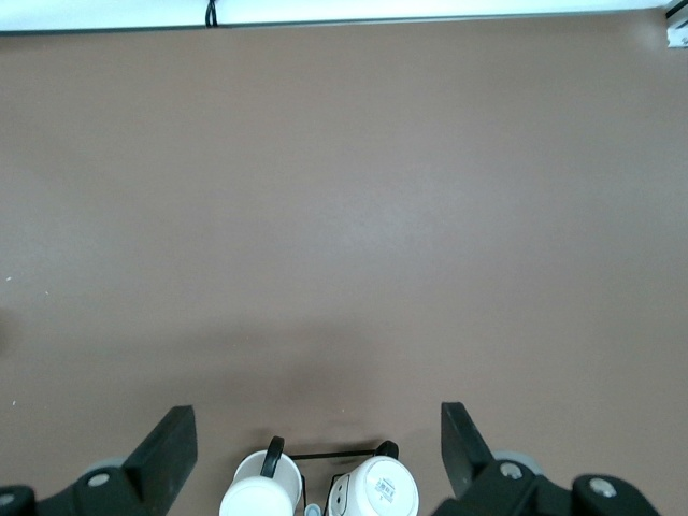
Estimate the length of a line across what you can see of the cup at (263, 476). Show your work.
True size ≈ 8.4 cm
Endpoints: (234, 476), (300, 476)
Apparent size = 300 - 234 = 66 px
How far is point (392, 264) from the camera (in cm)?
63.9
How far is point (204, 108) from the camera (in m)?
0.63
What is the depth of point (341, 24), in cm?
63.6
